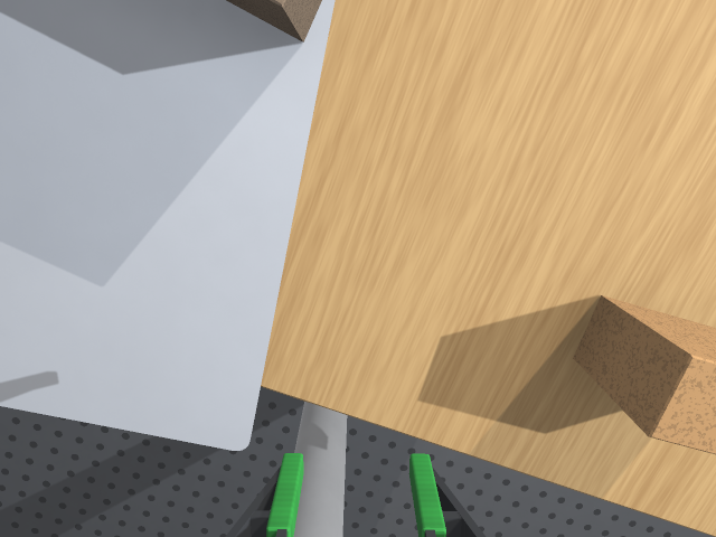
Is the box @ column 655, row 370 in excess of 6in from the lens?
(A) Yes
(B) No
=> A
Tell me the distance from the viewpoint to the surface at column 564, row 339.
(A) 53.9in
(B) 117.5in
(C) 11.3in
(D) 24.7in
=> C
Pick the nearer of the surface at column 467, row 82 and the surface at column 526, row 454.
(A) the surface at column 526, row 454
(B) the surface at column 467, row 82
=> B
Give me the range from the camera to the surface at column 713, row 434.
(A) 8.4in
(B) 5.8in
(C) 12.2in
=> A
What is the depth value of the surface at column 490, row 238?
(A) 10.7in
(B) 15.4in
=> A
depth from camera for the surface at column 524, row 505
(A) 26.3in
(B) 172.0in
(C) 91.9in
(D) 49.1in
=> D
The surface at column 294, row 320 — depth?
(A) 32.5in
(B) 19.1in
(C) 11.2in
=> C
